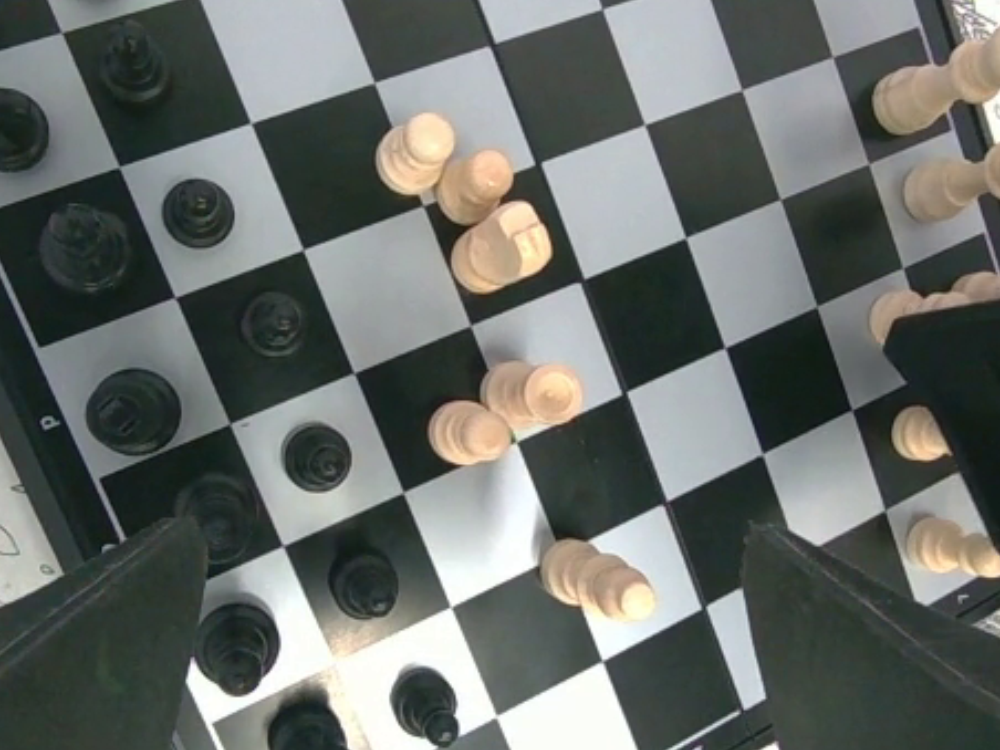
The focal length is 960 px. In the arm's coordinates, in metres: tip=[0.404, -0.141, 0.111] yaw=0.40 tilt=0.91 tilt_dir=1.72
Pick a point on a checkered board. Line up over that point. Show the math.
Checkered board: at (653, 32)
Spot straight below the gripper: (375, 499)
Error right in the image ≈ 0.073 m
Error up in the image ≈ 0.121 m
Image right, in the arm's axes = (cos(yaw), sin(yaw)) = (cos(0.40), sin(0.40)) = (0.921, 0.389)
Image up, in the arm's axes = (-sin(yaw), cos(yaw)) = (-0.389, 0.921)
Move = error right · image right + error up · image up = 0.073 · (0.921, 0.389) + 0.121 · (-0.389, 0.921) = (0.020, 0.140) m
Target = tip + move = (0.404, -0.141) + (0.020, 0.140) = (0.424, -0.001) m
Distance to move = √(0.020² + 0.140²) = 0.141 m
Lined up already (within 0.02 m)? 0.141 ≥ 0.02, so no
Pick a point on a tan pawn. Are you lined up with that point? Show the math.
Tan pawn: at (470, 434)
Spot straight below the gripper: (375, 499)
Error right in the image ≈ 0.016 m
Error up in the image ≈ 0.016 m
Image right, in the arm's axes = (cos(yaw), sin(yaw)) = (cos(0.40), sin(0.40)) = (0.921, 0.389)
Image up, in the arm's axes = (-sin(yaw), cos(yaw)) = (-0.389, 0.921)
Move = error right · image right + error up · image up = 0.016 · (0.921, 0.389) + 0.016 · (-0.389, 0.921) = (0.009, 0.021) m
Target = tip + move = (0.404, -0.141) + (0.009, 0.021) = (0.413, -0.120) m
Distance to move = √(0.009² + 0.021²) = 0.023 m
Lined up (within 0.02 m)? 0.023 ≥ 0.02, so no
